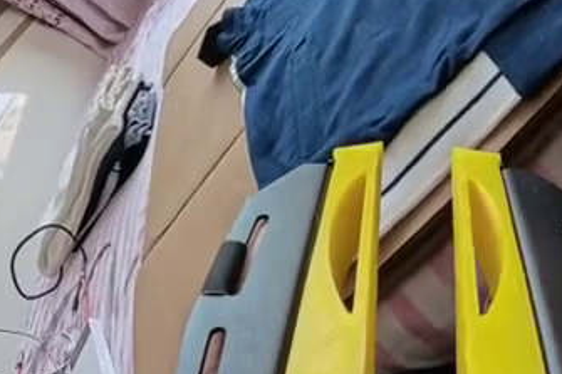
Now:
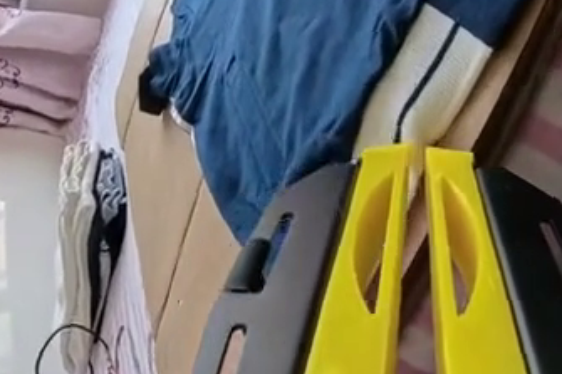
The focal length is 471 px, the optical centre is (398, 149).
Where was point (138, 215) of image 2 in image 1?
[160, 149]
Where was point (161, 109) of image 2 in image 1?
[219, 63]
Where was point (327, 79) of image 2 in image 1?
[382, 84]
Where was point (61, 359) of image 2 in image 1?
[37, 255]
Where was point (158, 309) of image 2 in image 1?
[154, 237]
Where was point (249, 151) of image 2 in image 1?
[293, 122]
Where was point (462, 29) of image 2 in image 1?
[503, 77]
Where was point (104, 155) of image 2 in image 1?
[143, 86]
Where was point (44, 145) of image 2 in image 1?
[84, 58]
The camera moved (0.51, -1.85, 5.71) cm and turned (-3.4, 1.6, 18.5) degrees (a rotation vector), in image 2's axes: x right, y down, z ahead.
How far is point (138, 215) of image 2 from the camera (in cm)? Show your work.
In image 1: (160, 149)
Lens distortion: too large to triangulate
Estimated depth ≈ 74.6 cm
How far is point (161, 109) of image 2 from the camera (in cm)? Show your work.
In image 1: (219, 63)
Lens distortion: too large to triangulate
Estimated depth ≈ 69.3 cm
